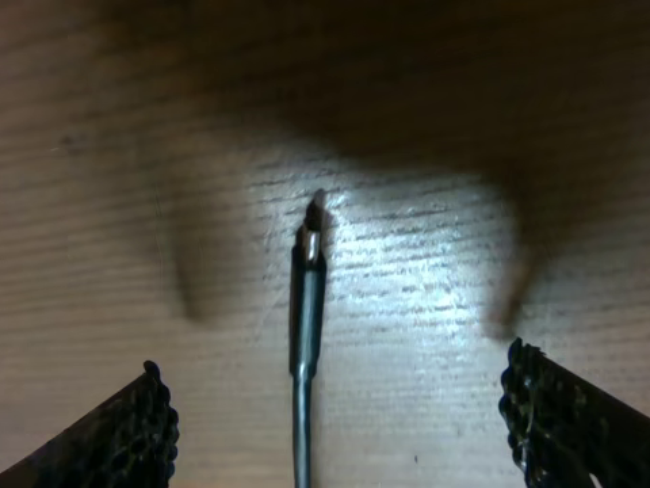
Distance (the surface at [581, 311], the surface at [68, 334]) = 127 mm
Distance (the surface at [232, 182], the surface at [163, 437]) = 54 mm
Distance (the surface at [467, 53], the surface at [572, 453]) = 64 mm
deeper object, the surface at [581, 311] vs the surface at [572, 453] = The surface at [581, 311]
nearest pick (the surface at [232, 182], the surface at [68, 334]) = The surface at [232, 182]
